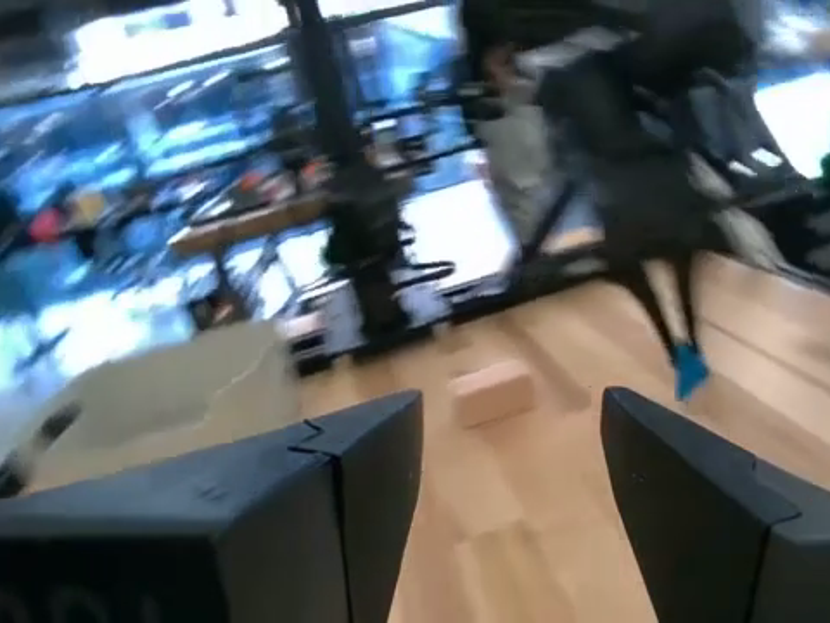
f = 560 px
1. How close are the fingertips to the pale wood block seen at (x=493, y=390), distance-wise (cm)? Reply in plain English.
From the fingertips, the distance to the pale wood block seen at (x=493, y=390) comes to 31 cm.
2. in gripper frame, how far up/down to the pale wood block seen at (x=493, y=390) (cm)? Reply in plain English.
The up/down offset of the pale wood block seen at (x=493, y=390) from the tool axis, in the tool frame, is 14 cm down.
